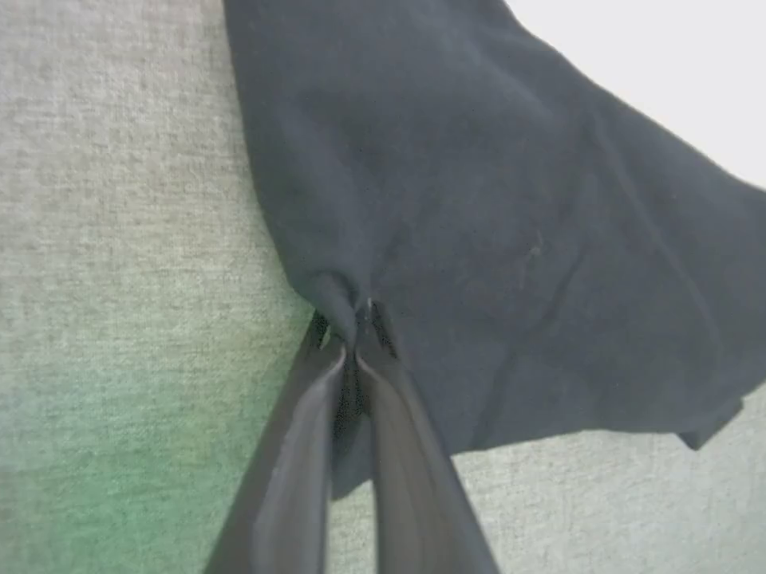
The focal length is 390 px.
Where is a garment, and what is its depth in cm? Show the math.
Position in the image: (602, 281)
Endpoints: (536, 38), (536, 438)
Size in the image = 438 - 38 = 400 px
Real size ≈ 13.0 cm
Distance = focal length × real size / size in the image = 390 × 13.0 / 400 = 12.7 cm
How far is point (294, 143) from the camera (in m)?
0.10
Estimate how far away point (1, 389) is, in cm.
7.8
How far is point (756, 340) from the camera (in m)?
0.15
